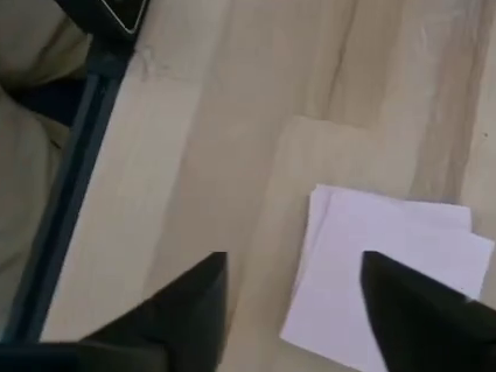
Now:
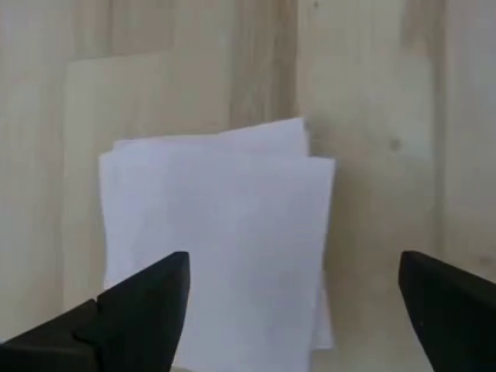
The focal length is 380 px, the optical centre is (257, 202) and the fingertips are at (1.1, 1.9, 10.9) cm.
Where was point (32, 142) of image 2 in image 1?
[241, 164]
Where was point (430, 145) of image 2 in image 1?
out of view
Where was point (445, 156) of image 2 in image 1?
out of view
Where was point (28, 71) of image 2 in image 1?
[250, 111]
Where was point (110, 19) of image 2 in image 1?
[331, 94]
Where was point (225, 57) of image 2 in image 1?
[415, 149]
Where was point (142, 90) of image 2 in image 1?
[347, 153]
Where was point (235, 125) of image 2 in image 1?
[415, 197]
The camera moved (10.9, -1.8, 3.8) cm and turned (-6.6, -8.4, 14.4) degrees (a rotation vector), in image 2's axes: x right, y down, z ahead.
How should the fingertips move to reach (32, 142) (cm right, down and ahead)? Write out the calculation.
Match in image 1: (241, 164)
Lens distortion: small
With the camera's turn undone = (241, 164) rotated by (6.6, 8.4, -14.4) degrees = (282, 118)
Shift in x = 282 - 32 = 250 px
Pixels from centre = 282 - 257 = 25 px
Depth = (focal length * move right - pixels from centre * move ahead) / shift = (380 * 10.9 - 25 * 3.8) / 250 = (4142 - 95) / 250 = 4047 / 250 = 16.2 cm
Right of the camera = (x - centre x) * depth / focal length = (32 - 257) * 16.2 / 380 = -9.6 cm
Down from the camera = (y - centre y) * depth / focal length = (142 - 202) * 16.2 / 380 = -2.6 cm
From the fingertips = (right, down, depth) - fingertips = (-9.6, -2.6, 16.2) - (1.1, 1.9, 10.9) = (-10.7, -4.5, 5.3) cm
Between the fingers? no
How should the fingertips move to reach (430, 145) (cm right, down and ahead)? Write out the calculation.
Match in image 1: out of view, so can't triangulate
Depth: about 12.2 cm
Right of the camera = (x - centre x) * depth / focal length = (430 - 257) * 12.2 / 380 = 5.6 cm
Down from the camera = (y - centre y) * depth / focal length = (145 - 202) * 12.2 / 380 = -1.8 cm
From the fingertips = (right, down, depth) - fingertips = (5.6, -1.8, 12.2) - (1.1, 1.9, 10.9) = (4.5, -3.7, 1.3) cm
Between the fingers? no
